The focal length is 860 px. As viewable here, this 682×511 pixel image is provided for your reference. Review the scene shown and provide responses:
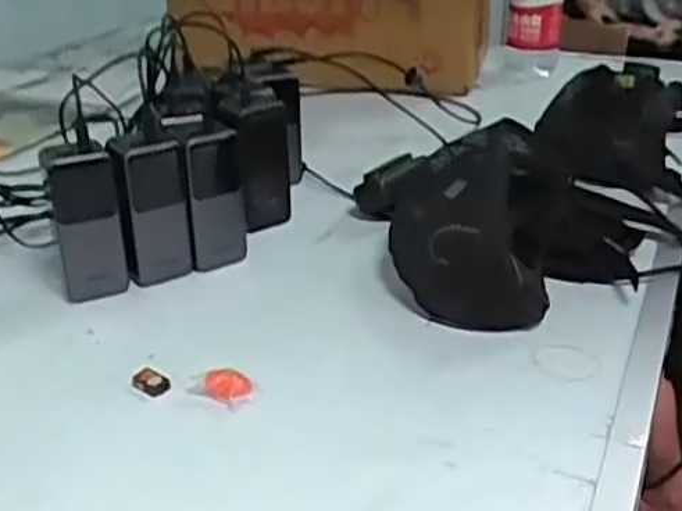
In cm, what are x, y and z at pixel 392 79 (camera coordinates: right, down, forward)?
(6.4, -21.9, 106.6)

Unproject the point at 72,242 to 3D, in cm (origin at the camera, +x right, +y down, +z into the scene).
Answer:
(-22.8, -1.1, 73.6)

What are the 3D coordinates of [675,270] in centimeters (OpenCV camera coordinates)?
(32.9, 1.4, 83.4)

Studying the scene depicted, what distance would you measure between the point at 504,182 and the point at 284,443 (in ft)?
1.328

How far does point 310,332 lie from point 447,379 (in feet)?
0.447

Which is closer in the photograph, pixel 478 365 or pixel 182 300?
pixel 478 365

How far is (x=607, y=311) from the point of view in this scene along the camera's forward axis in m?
0.759

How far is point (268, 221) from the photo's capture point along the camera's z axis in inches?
35.89

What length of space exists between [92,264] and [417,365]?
29.9 cm

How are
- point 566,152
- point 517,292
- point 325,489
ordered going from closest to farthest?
1. point 325,489
2. point 517,292
3. point 566,152

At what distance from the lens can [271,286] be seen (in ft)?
2.572

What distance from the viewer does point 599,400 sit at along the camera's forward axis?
0.632m

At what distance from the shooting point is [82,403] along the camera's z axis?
0.654 m

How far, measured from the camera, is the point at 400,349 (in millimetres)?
689

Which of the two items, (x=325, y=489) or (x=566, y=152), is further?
(x=566, y=152)

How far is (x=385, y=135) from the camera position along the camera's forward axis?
1.096 metres

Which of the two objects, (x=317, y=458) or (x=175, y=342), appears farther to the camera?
(x=175, y=342)

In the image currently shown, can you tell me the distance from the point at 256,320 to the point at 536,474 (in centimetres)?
27.1

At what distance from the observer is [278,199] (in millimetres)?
886

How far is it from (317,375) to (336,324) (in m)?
0.089

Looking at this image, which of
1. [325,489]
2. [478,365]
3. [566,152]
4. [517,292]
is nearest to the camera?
[325,489]

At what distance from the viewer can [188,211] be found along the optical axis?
776 millimetres

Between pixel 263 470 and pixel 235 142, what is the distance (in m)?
0.365
